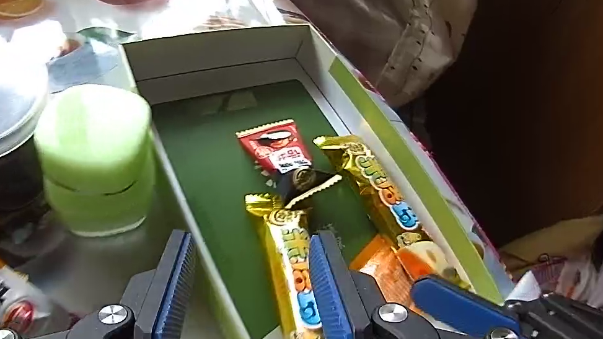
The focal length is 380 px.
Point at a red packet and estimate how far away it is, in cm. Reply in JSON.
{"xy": [275, 150], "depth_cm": 23.0}
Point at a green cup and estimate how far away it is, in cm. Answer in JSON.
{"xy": [94, 175], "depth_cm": 14.2}
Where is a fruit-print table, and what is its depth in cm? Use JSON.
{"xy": [15, 0], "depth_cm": 28.0}
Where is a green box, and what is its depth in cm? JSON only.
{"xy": [381, 112], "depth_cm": 24.2}
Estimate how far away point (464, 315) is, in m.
0.13
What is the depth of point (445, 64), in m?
0.57
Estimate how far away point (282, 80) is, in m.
0.29
